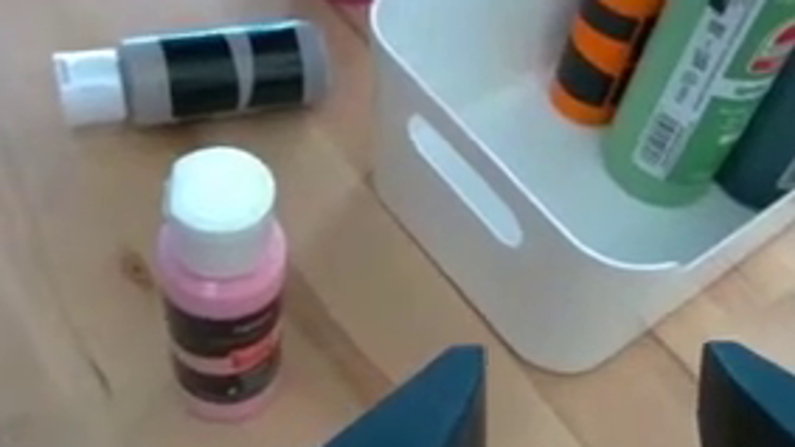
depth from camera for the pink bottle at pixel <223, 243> 22.3 centimetres
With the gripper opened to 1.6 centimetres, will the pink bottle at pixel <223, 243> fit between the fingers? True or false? false
